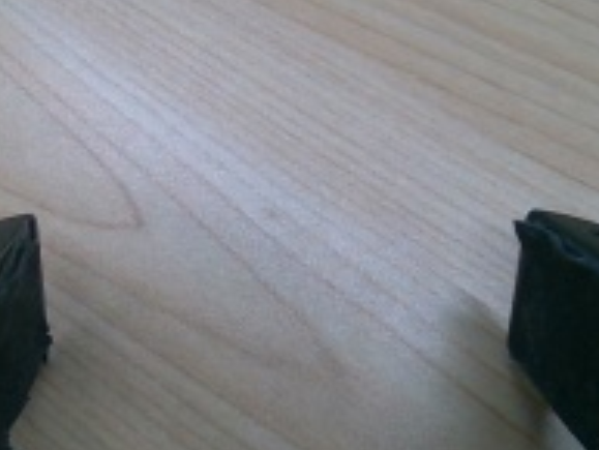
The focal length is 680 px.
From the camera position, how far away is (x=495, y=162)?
0.137 meters

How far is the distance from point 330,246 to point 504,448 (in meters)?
0.044

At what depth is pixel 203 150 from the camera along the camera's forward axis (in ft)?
0.433

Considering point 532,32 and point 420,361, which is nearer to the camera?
point 420,361

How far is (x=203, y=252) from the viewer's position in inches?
4.81

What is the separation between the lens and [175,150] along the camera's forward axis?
131mm

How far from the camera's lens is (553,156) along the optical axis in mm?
139

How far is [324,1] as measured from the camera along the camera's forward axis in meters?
0.153

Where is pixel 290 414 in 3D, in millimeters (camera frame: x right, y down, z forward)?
(-2, 31, 112)

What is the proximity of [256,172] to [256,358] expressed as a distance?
0.037m

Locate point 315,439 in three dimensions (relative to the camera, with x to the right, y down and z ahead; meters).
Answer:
(0.002, 0.034, 0.110)

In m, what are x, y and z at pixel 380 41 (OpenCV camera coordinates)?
(0.017, -0.040, 0.149)

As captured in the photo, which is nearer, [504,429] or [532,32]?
[504,429]

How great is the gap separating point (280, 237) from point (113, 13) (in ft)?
0.215

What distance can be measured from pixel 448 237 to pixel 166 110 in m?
0.061

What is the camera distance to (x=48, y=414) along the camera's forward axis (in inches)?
4.20

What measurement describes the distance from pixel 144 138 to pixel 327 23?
4.9 cm

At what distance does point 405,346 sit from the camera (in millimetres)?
119

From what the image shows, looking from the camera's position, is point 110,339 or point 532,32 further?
point 532,32

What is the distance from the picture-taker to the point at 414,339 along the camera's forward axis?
119 mm

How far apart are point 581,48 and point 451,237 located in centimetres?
5.9
